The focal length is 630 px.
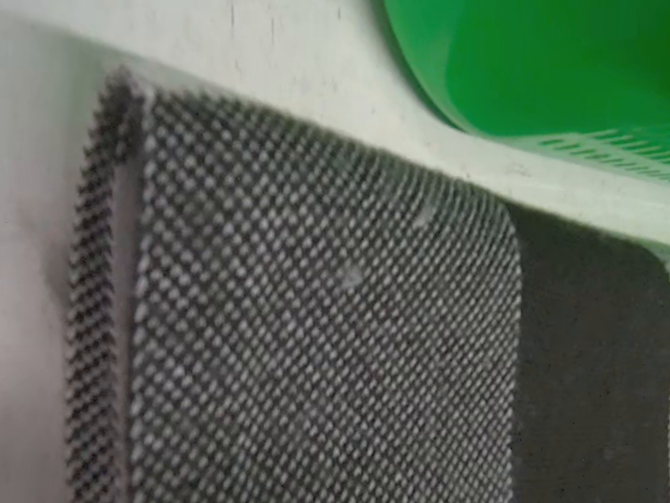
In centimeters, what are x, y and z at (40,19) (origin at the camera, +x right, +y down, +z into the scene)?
(-4.5, -3.2, 9.9)

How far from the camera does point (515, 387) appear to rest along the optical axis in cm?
12.3

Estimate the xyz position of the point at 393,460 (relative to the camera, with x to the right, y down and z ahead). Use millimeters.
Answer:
(9, 32, 98)

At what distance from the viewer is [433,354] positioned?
10.7 centimetres

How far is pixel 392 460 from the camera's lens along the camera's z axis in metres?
0.098

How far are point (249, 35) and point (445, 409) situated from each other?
7.5cm

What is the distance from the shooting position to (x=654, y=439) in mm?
165

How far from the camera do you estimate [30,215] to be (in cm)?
9.1

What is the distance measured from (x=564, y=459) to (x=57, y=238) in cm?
10.9

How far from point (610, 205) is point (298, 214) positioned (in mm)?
155

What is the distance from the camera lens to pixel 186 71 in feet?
0.378

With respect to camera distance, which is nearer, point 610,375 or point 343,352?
point 343,352

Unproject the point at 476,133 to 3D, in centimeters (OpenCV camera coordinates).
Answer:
(3.3, -2.4, 15.4)

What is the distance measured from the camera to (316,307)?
0.300 feet

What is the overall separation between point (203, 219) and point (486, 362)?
0.201ft

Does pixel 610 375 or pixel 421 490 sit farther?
pixel 610 375

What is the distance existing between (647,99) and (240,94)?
0.244 ft

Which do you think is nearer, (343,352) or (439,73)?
(343,352)

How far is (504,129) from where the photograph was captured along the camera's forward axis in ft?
0.482

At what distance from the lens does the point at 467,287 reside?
11.5 centimetres
